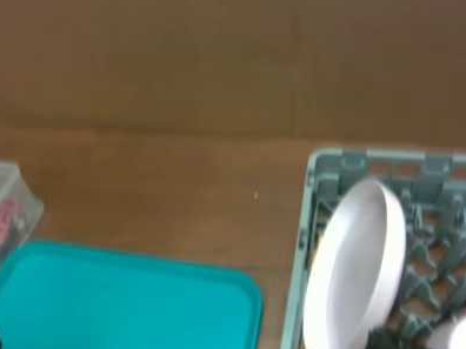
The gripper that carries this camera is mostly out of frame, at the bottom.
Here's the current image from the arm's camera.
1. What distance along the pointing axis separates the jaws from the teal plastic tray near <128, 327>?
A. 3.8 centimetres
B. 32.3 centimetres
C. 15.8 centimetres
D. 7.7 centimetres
B
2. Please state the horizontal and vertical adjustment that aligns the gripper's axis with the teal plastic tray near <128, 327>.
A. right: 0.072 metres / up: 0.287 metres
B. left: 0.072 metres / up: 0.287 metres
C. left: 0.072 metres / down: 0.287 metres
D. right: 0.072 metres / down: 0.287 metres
C
